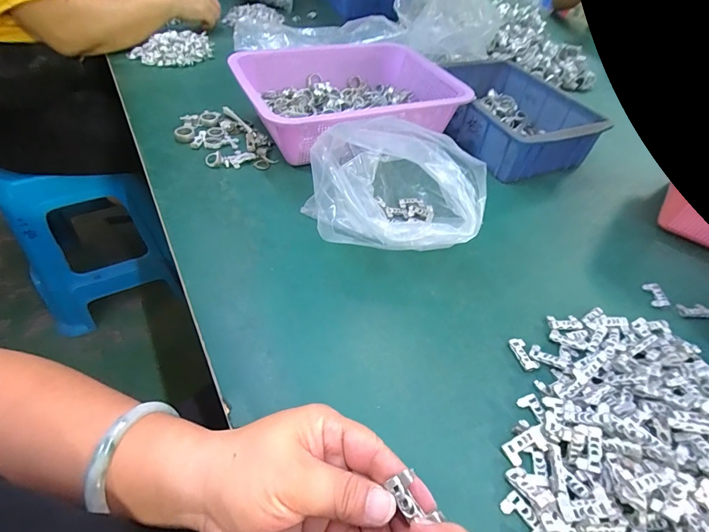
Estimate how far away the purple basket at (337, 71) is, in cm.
58.1
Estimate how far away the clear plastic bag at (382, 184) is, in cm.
40.9
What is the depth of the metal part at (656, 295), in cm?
41.0
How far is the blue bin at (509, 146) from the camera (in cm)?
60.4
